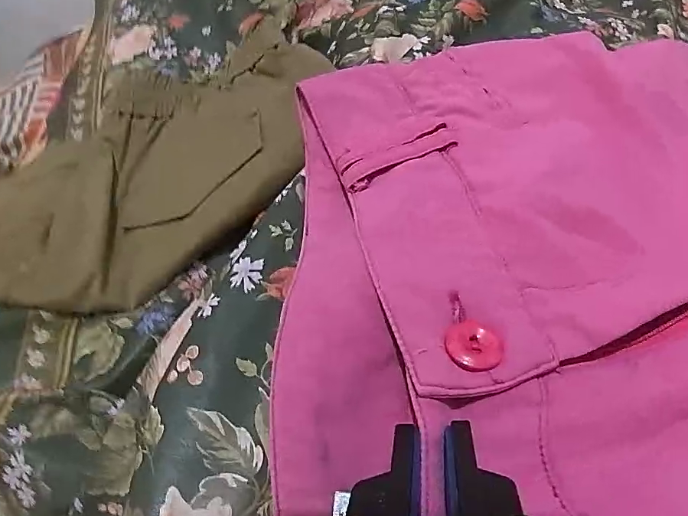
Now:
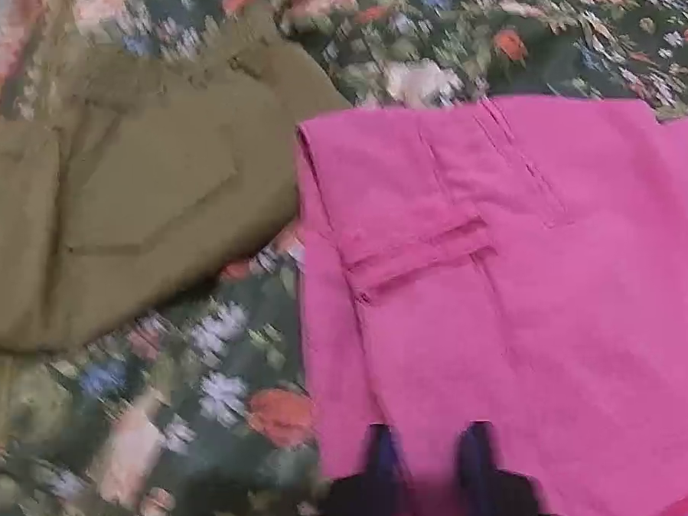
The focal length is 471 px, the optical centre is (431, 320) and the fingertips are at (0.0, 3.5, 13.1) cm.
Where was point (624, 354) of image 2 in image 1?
[587, 209]
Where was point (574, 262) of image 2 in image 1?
[529, 144]
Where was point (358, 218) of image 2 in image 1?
[346, 139]
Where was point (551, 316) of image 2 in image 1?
[512, 185]
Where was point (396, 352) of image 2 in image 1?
[380, 217]
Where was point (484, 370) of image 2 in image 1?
[453, 222]
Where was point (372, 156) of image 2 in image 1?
[354, 96]
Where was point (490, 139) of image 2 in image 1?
[450, 75]
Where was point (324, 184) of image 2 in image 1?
[319, 121]
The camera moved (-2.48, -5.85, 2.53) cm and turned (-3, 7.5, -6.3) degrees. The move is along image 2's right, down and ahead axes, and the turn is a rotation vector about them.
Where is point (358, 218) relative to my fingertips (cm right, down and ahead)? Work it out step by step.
Same point in image 1: (346, 139)
Lens distortion: too large to triangulate
Depth ~ 15.1 cm
Right of the camera = (x - centre x) * depth / focal length = (358 - 431) * 15.1 / 471 = -2.3 cm
Down from the camera = (y - centre y) * depth / focal length = (218 - 320) * 15.1 / 471 = -3.3 cm
From the fingertips = (right, down, depth) - fingertips = (-2.3, -3.3, 15.1) - (0.0, 3.5, 13.1) = (-2.3, -6.8, 2.0) cm
Between the fingers? no
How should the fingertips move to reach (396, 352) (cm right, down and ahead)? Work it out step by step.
Same point in image 1: (380, 217)
Lens distortion: small
With the camera's turn undone = (380, 217) rotated by (3, -7.5, 6.3) degrees = (329, 180)
Parallax in y = 180 - 352 = -172 px
Pixels from centre = 180 - 320 = -140 px
Depth = (focal length * move down - pixels from centre * move ahead) / parallax = (471 * (-5.85) - (-140) * 2.53) / (-172) = (-2755.35 - (-354.2)) / (-172) = -2401.15 / (-172) = 14.0 cm
Right of the camera = (x - centre x) * depth / focal length = (396 - 431) * 14.0 / 471 = -1.0 cm
Down from the camera = (y - centre y) * depth / focal length = (352 - 320) * 14.0 / 471 = 1.0 cm
From the fingertips = (right, down, depth) - fingertips = (-1.0, 1.0, 14.0) - (0.0, 3.5, 13.1) = (-1.0, -2.5, 0.9) cm
Between the fingers? no
